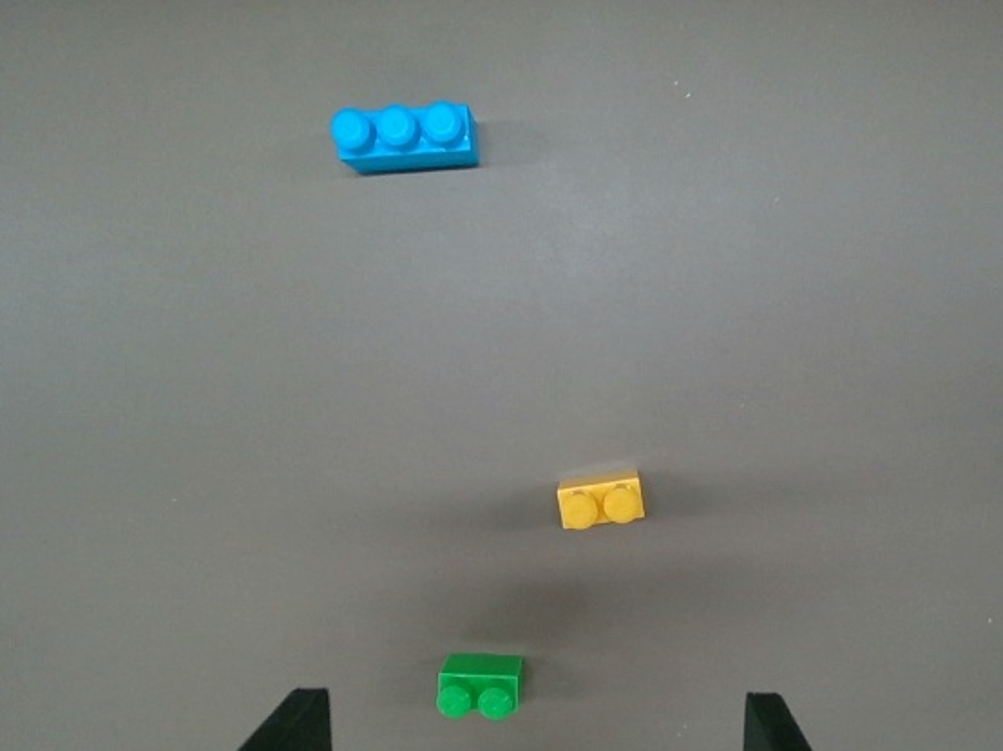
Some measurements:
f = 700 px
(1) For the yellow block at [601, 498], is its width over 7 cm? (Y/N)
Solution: N
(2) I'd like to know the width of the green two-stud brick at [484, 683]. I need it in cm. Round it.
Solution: 6 cm
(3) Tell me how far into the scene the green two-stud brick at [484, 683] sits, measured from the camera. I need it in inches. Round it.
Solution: 22 in
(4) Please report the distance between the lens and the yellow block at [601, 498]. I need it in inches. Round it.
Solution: 21 in
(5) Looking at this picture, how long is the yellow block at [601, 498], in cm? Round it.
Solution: 6 cm
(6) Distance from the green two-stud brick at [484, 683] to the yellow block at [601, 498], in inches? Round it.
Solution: 7 in
